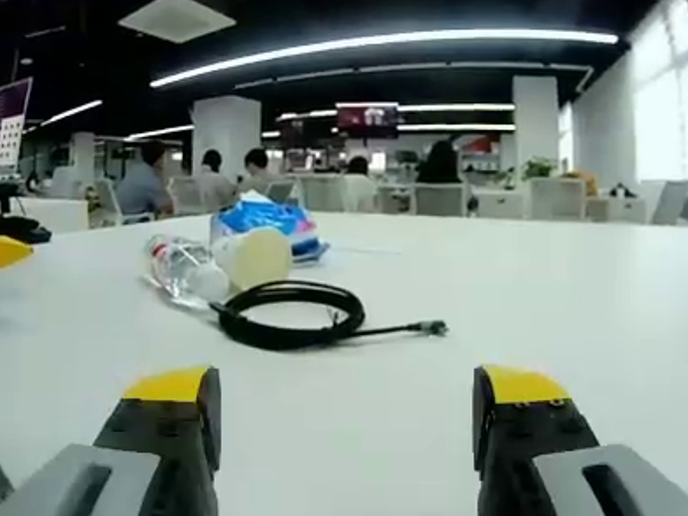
**Question:** What's the distance from my viewpoint to pixel (290, 441) in m? Just the number.
**Answer:** 0.17

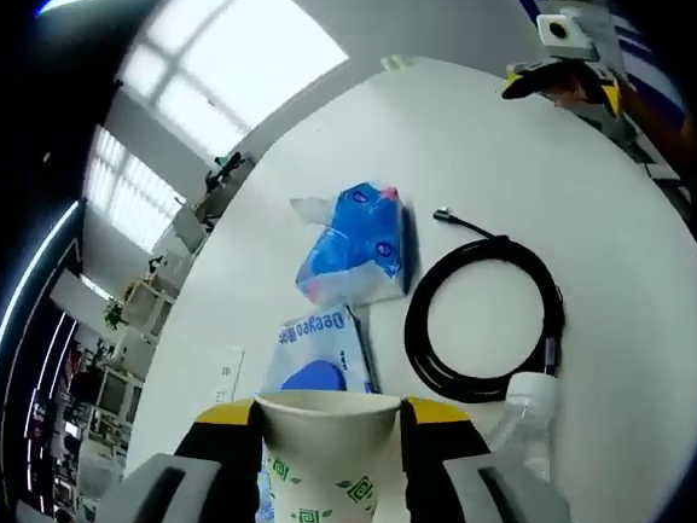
**Question:** What's the distance from my viewpoint to pixel (369, 454) in m? Just the number.
**Answer:** 0.08

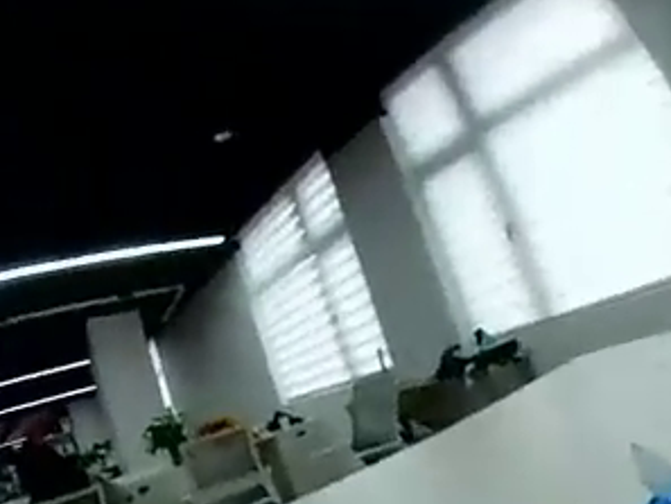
**Question:** What's the distance from my viewpoint to pixel (306, 466) in m? Just the number.
**Answer:** 3.05

